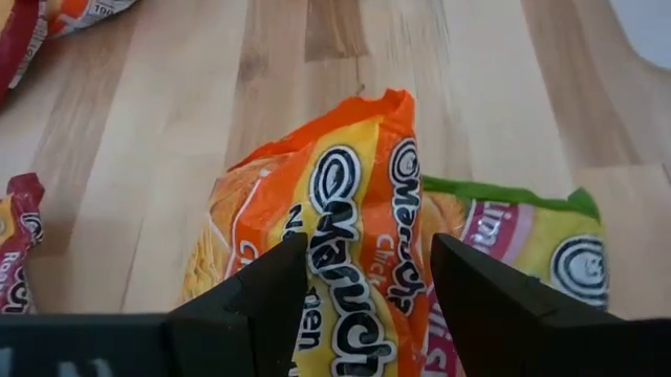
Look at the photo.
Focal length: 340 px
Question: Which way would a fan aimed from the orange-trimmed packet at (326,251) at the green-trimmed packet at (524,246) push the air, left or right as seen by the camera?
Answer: right

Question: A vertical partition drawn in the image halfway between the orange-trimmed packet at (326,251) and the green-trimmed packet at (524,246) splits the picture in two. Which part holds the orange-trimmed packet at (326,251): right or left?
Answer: left

